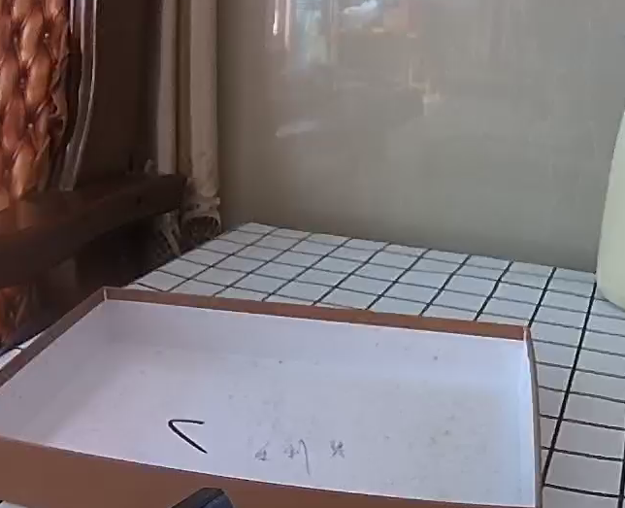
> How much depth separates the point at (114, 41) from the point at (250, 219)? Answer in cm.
About 14.6 centimeters
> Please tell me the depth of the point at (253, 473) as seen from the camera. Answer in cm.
About 40.8 centimeters
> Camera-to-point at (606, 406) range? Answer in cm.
About 47.0 centimeters
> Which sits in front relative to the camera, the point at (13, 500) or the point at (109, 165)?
The point at (13, 500)
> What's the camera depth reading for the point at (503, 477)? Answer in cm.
About 39.5 centimeters
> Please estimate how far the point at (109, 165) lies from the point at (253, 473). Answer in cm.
About 52.4 centimeters
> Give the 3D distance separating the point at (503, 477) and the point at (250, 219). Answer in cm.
About 60.9 centimeters
